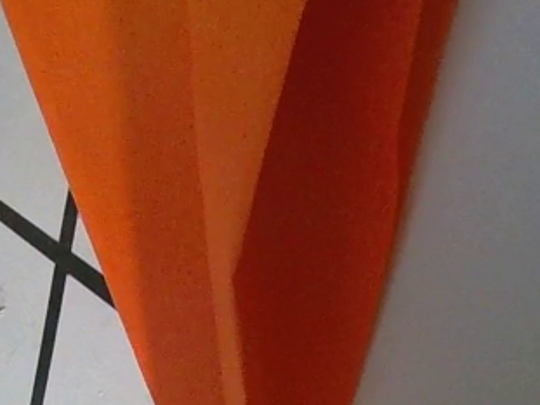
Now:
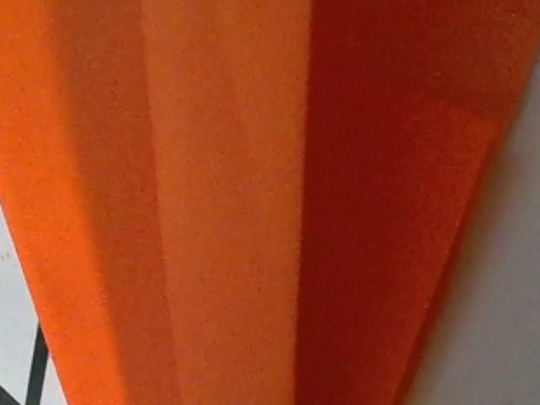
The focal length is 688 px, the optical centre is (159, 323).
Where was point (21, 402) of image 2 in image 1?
[55, 237]
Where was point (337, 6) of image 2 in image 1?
out of view
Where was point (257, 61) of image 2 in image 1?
out of view
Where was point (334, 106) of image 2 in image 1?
out of view
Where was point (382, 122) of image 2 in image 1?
out of view
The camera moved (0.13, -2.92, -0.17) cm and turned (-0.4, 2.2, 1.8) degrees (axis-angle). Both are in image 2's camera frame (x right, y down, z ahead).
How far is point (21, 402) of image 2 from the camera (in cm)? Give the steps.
Same point in image 1: (55, 237)
Lens distortion: small
Without the rotation = (55, 237) rotated by (0.4, -2.2, -1.8) degrees = (25, 235)
Parallax in y = 235 - 402 = -167 px
Pixels from centre = 235 - 323 = -88 px
Depth = (focal length × move down - pixels from centre × move ahead) / parallax = (688 × (-2.92) - (-88) × (-0.17)) / (-167) = (-2008.96 - 14.96) / (-167) = -2023.92 / (-167) = 12.1 cm
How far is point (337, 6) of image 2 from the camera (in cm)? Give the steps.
Same point in image 1: out of view, so can't triangulate
Depth ≈ 6.5 cm
